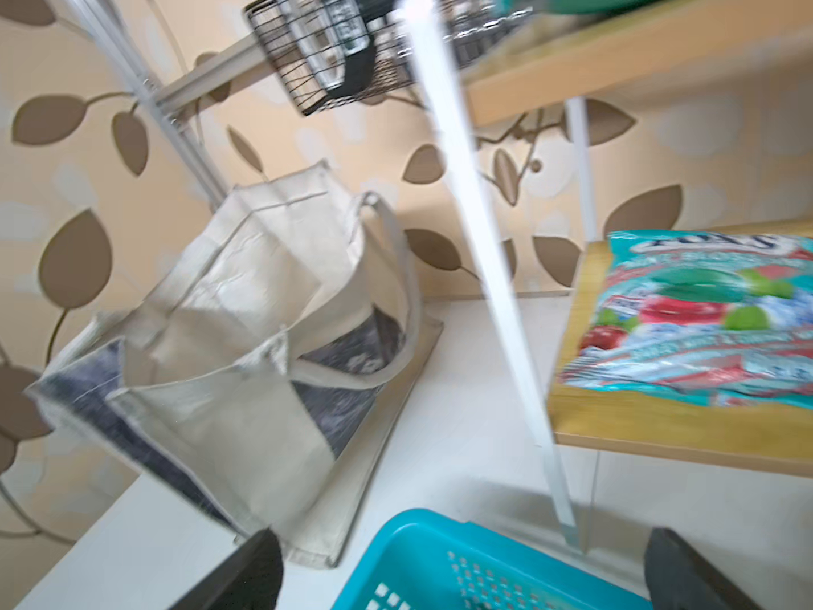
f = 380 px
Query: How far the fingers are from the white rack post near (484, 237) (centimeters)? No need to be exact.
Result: 10 cm
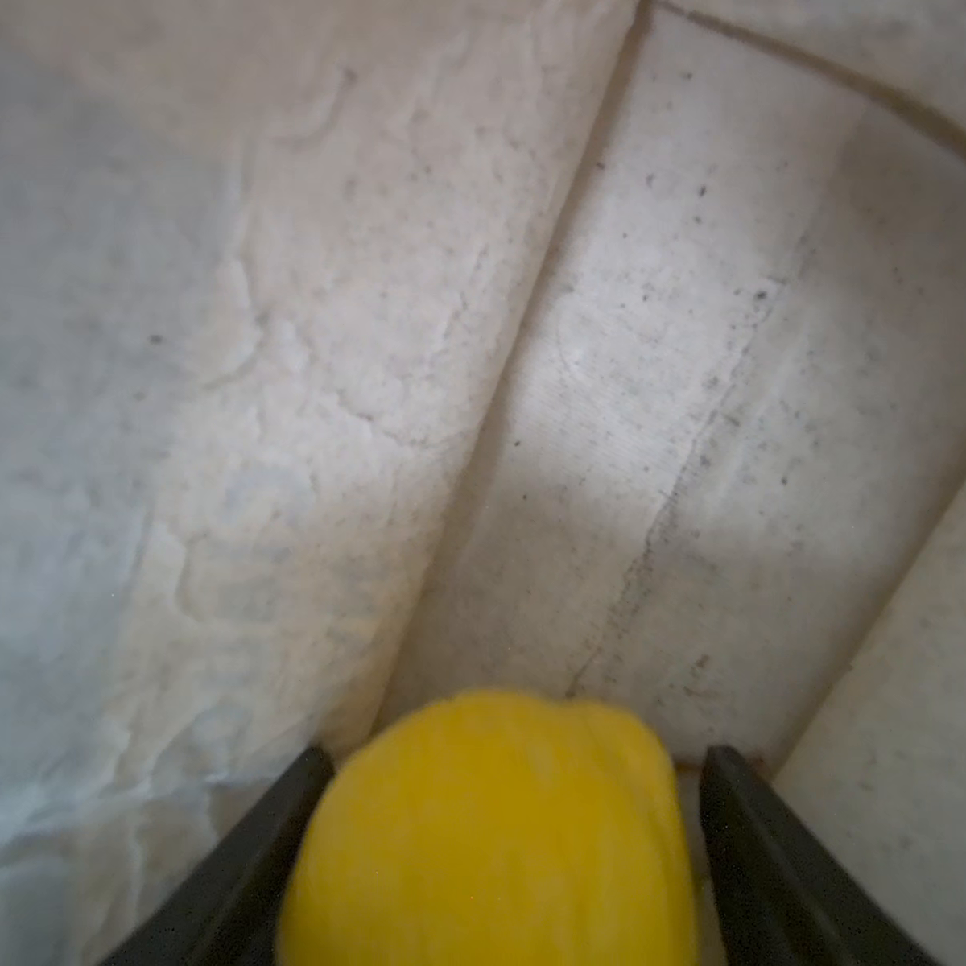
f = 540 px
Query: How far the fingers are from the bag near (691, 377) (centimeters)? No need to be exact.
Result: 7 cm
